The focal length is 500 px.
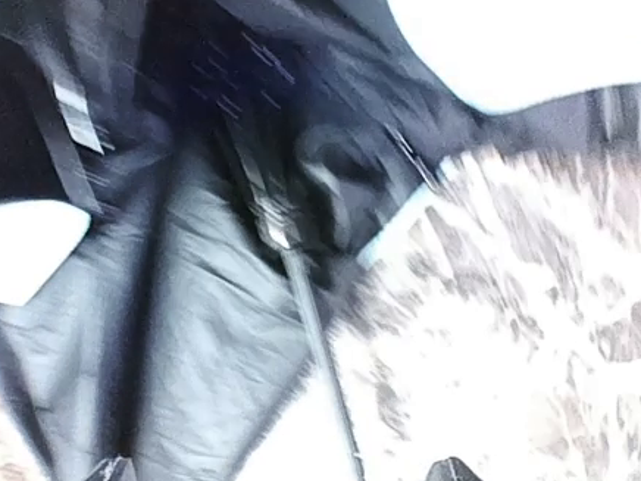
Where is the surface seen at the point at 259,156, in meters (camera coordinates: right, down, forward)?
(-0.025, -0.035, 0.205)

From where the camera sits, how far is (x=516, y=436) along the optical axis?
0.650 feet

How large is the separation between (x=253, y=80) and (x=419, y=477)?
18.9cm

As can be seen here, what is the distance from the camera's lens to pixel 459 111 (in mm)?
205

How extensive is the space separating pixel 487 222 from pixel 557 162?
0.043 meters

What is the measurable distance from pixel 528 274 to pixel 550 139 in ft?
0.198

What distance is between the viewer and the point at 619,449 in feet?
0.609

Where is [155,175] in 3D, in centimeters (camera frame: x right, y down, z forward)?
(-7.6, -3.0, 22.2)

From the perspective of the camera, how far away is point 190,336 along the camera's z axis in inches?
8.99

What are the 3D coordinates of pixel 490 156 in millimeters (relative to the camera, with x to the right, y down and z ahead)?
(75, -36, 213)

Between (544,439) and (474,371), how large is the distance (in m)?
0.046

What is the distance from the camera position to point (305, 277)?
0.207 metres

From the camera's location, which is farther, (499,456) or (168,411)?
(168,411)

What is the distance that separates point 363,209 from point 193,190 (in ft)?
0.246

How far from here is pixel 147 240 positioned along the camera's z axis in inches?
8.83

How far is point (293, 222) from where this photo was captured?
0.668ft

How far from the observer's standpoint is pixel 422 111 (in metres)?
0.206

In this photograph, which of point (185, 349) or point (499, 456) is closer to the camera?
point (499, 456)

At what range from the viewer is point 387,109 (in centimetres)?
20.8

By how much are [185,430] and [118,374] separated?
1.72 inches

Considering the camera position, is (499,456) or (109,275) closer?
(499,456)
